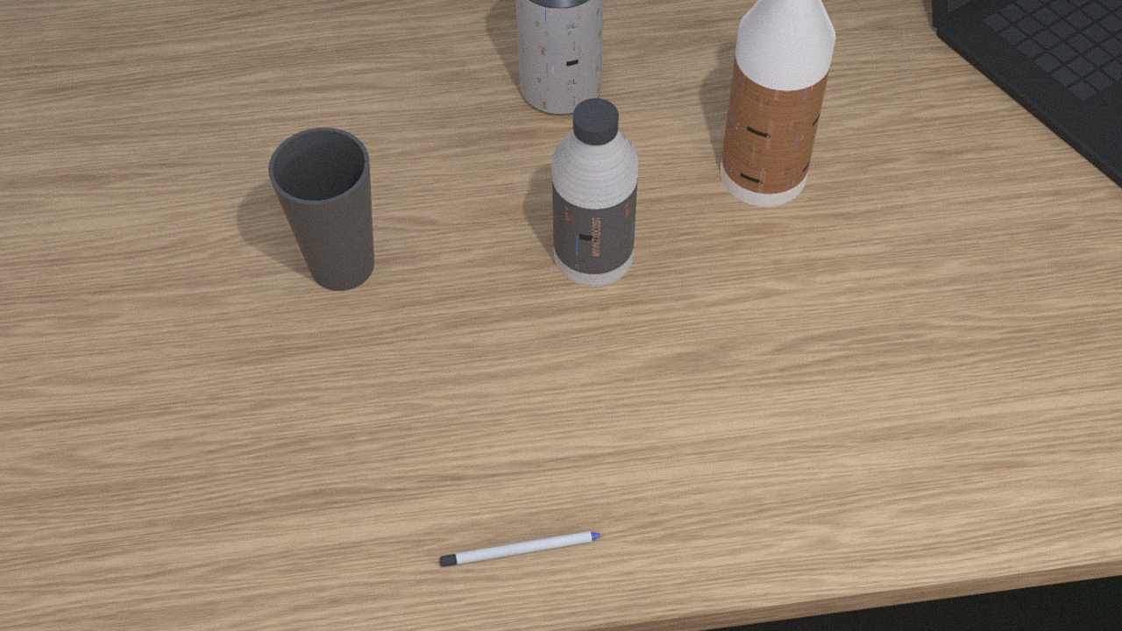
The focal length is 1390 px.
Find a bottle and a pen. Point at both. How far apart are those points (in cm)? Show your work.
Bottle: at (594, 197), depth ≈ 93.2 cm
Pen: at (518, 548), depth ≈ 89.2 cm
Offset in the image plane ≈ 23.3 cm
Depth offset = 93.2 - 89.2 = 4.0 cm
Total distance = sqrt(offset in the image plane^2 + depth offset^2) = sqrt(23.3^2 + 4.0^2) = 23.6 cm
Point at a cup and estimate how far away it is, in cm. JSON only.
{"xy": [334, 221], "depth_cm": 93.8}
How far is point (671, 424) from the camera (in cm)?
95.0
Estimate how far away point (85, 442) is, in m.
0.947
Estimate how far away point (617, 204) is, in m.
0.944
